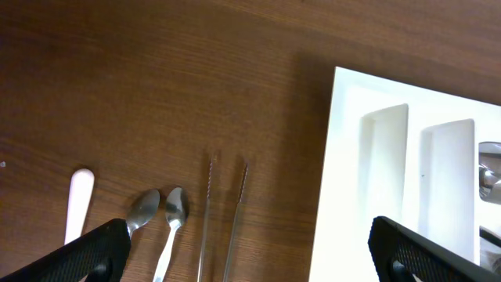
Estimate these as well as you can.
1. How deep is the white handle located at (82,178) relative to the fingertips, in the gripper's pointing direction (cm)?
15.4 centimeters
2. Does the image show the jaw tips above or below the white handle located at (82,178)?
below
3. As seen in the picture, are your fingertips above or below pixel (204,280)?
above
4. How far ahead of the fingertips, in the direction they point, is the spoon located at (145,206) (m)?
0.140 meters
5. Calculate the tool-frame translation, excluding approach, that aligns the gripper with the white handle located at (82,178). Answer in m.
0.181 meters left; 0.083 meters down
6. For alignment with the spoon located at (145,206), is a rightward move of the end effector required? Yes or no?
no
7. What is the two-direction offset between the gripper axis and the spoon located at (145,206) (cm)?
11.3 centimeters left; 10.8 centimeters down
